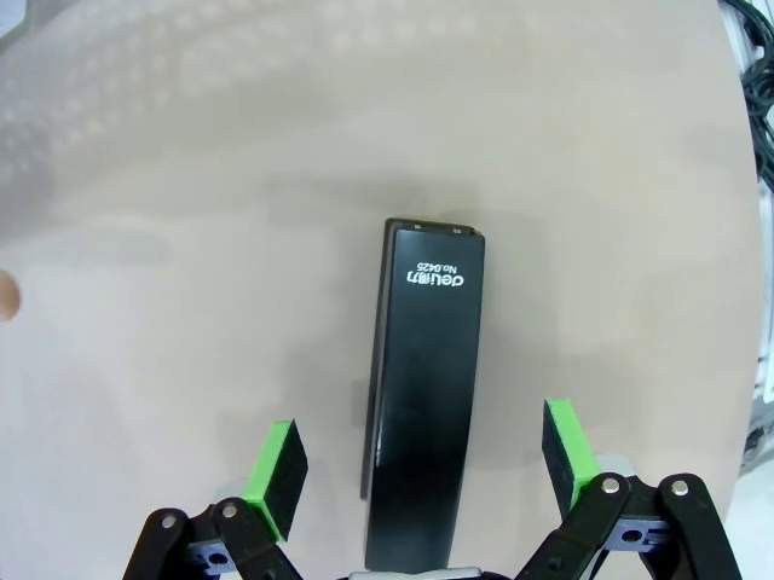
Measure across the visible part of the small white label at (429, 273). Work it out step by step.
True size ~ 1.5 cm
Edge pixels: (408, 272), (461, 276)
Size in the image = sqrt((461 - 408)**2 + (276 - 272)**2) = 53 px
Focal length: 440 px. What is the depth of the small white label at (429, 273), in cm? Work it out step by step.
Distance = focal length * true size / size in the image = 440 * 1.5 / 53 = 12.5 cm
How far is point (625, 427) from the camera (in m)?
0.181
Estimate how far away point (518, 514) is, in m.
0.191
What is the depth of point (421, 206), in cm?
15.8
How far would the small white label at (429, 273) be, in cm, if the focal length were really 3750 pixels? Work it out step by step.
Distance = focal length * true size / size in the image = 3750 * 1.5 / 53 = 106.1 cm
